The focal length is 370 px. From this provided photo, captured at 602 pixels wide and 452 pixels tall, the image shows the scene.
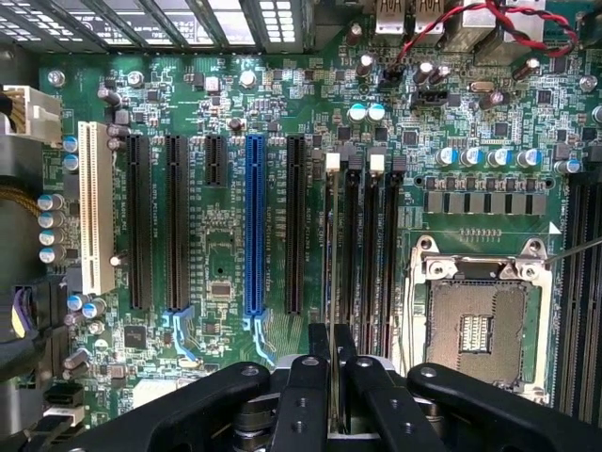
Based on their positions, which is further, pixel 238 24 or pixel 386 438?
pixel 238 24

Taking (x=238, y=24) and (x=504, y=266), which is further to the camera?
(x=504, y=266)

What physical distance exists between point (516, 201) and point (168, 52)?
19.2cm

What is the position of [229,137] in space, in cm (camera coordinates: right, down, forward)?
(-3.7, -4.8, 19.2)

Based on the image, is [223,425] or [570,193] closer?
[223,425]

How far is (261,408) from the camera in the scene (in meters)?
0.099

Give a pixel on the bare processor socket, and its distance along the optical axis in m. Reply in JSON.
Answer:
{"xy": [481, 325], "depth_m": 0.193}

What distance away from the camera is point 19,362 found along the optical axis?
0.141 metres

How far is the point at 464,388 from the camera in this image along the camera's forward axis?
9.5 cm

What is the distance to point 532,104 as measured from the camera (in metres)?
0.185

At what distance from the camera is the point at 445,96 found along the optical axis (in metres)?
0.178

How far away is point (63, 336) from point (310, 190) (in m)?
0.153

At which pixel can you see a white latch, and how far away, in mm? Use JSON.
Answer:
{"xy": [331, 162], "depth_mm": 174}

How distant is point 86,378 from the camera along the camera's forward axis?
0.670ft

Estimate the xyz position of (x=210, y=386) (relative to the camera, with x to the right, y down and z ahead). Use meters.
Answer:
(-0.023, 0.040, 0.095)

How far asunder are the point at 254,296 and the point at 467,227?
116 mm

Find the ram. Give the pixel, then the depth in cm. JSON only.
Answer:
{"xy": [335, 264], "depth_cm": 19.0}

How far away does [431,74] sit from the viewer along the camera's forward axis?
0.181 meters

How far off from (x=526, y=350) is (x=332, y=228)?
122 mm

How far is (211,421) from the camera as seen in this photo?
90mm
